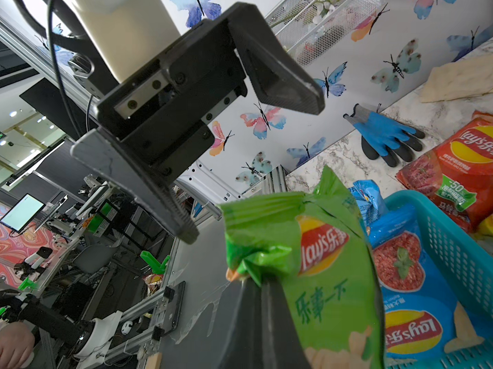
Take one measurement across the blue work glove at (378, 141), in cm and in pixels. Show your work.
True size ≈ 11.7 cm
Edge pixels: (371, 159), (389, 118)
Size in the image = sqrt((389 - 371)^2 + (159 - 118)^2) = 45 px
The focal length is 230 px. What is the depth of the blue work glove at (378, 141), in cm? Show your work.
Depth = focal length * true size / size in the image = 230 * 11.7 / 45 = 59.8 cm
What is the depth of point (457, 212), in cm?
37.0
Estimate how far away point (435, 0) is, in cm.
60.5
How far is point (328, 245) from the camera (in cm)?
9.8
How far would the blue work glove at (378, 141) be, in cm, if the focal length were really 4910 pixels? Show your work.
Depth = focal length * true size / size in the image = 4910 * 11.7 / 45 = 1276.6 cm
